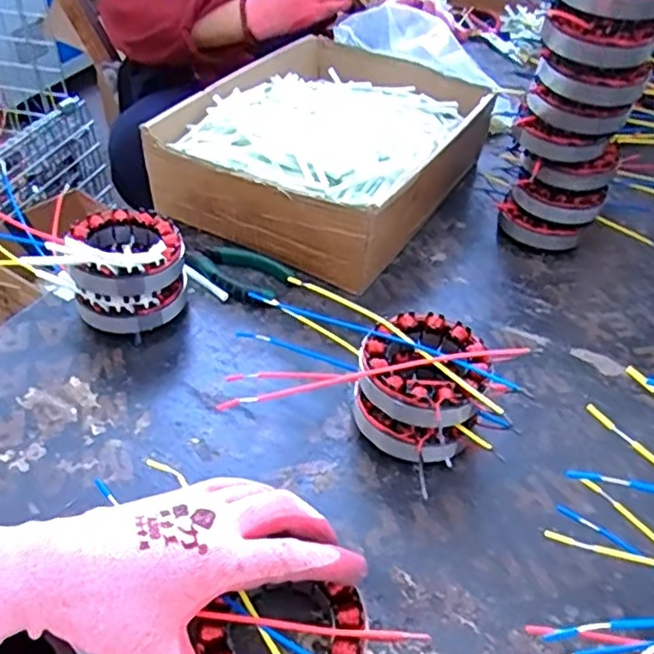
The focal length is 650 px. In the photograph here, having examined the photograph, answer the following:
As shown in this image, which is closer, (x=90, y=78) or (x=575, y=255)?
(x=575, y=255)

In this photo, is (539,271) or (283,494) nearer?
(283,494)

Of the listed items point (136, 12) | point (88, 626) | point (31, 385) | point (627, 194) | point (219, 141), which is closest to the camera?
point (88, 626)

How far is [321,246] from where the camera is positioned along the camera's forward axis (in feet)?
1.804

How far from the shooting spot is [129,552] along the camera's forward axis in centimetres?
29.2

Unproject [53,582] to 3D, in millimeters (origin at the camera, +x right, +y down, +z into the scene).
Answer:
(-116, 108, 274)

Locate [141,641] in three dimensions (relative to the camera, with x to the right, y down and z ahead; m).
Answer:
(-0.082, 0.138, 0.285)

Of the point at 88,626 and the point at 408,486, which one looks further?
the point at 408,486

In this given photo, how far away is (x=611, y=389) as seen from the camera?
0.502 m

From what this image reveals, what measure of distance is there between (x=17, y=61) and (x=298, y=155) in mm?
1159

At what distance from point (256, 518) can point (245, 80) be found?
485 mm

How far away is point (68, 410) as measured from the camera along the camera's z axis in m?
0.454

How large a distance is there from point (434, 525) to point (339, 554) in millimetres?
101

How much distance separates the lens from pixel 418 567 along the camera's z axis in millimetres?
385

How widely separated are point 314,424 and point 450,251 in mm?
258

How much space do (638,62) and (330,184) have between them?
0.257 meters

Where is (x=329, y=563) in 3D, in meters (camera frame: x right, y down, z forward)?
(0.001, 0.118, 0.322)

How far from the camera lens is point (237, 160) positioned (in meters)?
0.570

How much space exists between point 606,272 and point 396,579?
0.385m

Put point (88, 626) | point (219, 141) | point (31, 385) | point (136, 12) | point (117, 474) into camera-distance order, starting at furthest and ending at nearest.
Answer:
point (136, 12), point (219, 141), point (31, 385), point (117, 474), point (88, 626)

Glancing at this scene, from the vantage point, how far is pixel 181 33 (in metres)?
0.893

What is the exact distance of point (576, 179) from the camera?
58.7 centimetres

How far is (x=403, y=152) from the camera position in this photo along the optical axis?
610 millimetres
